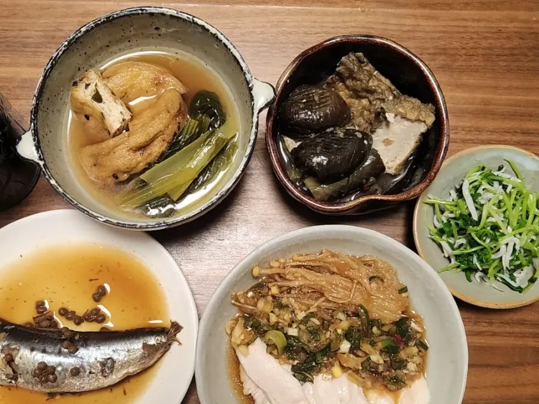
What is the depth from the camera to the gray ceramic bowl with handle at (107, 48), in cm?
36.4
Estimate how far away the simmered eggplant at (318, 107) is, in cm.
37.2
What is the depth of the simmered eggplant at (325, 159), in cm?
36.8
